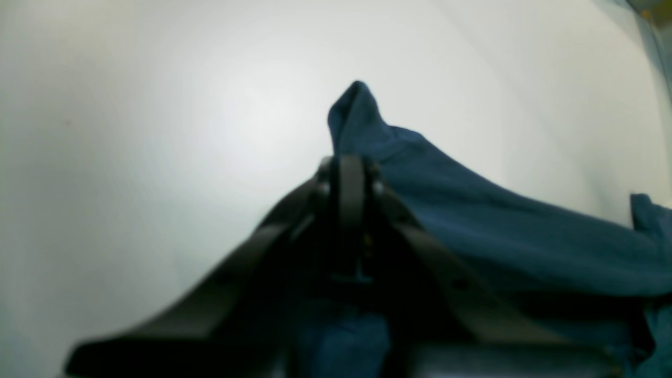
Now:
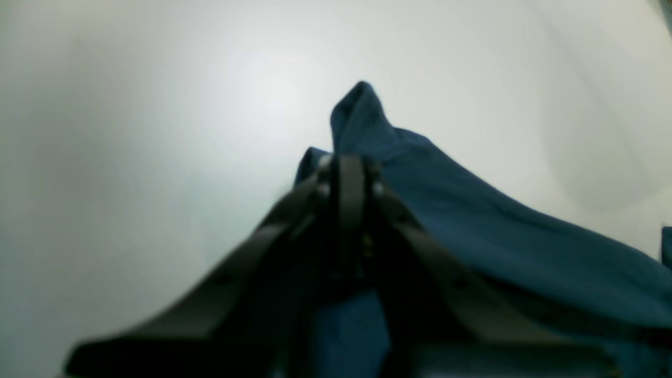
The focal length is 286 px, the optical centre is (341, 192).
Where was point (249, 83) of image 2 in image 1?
[226, 150]
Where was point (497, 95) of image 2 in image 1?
[462, 145]
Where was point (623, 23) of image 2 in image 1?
[579, 69]
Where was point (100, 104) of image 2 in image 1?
[84, 179]
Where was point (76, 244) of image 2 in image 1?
[57, 315]
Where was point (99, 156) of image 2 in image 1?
[82, 229]
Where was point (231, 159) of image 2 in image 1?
[208, 224]
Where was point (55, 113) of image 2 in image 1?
[42, 191]
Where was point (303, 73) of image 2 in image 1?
[277, 138]
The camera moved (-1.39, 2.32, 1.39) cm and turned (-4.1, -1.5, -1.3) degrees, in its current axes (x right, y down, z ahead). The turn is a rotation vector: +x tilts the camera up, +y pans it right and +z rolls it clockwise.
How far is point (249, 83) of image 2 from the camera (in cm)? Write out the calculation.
Same point in image 1: (226, 150)
Lens distortion: small
Corrected for the turn = (226, 150) rotated by (4.1, 1.5, 1.3) degrees = (234, 127)
Shift in y = 127 - 83 = 44 px
Pixels from centre = 127 - 192 = -65 px
Depth = (focal length · move down - pixels from centre · move ahead) / shift = (286 · 2.32 - (-65) · 1.39) / 44 = (663.52 - (-90.35)) / 44 = 753.87 / 44 = 17.1 cm
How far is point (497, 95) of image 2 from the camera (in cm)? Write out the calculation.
Same point in image 1: (462, 145)
Lens distortion: small
Corrected for the turn = (462, 145) rotated by (4.1, 1.5, 1.3) degrees = (474, 126)
Shift in y = 126 - 95 = 31 px
Pixels from centre = 126 - 192 = -66 px
Depth = (focal length · move down - pixels from centre · move ahead) / shift = (286 · 2.32 - (-66) · 1.39) / 31 = (663.52 - (-91.74)) / 31 = 755.26 / 31 = 24.4 cm
